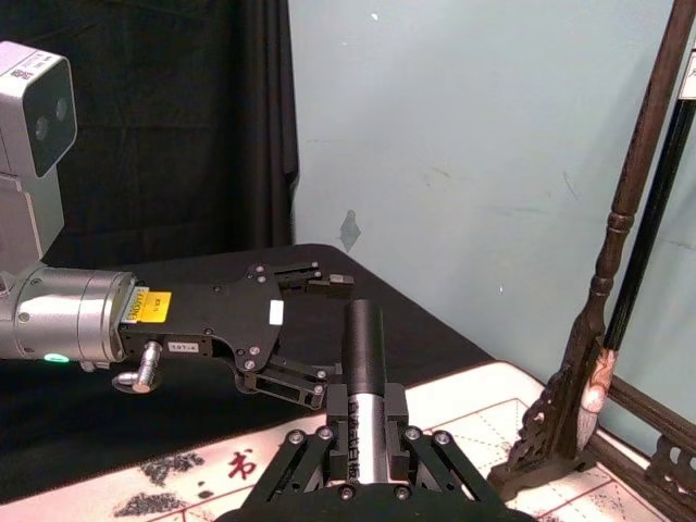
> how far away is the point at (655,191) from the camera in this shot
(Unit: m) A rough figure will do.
About 0.21 m.
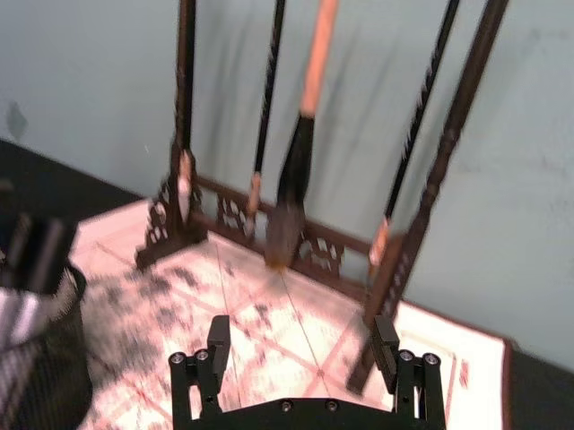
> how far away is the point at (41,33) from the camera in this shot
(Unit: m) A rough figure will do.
About 0.55 m.
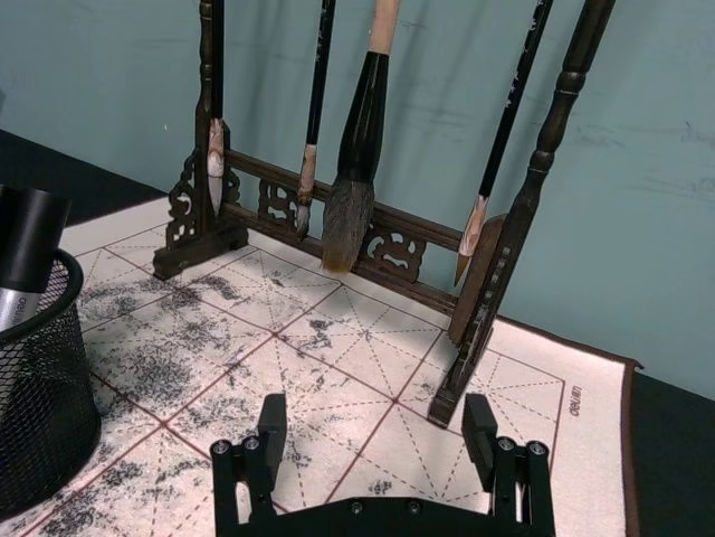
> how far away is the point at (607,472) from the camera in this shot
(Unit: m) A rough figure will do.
About 0.26 m.
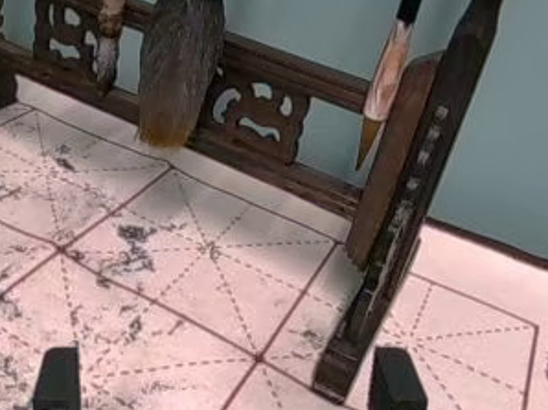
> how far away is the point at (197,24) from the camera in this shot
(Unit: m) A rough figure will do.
About 0.27 m.
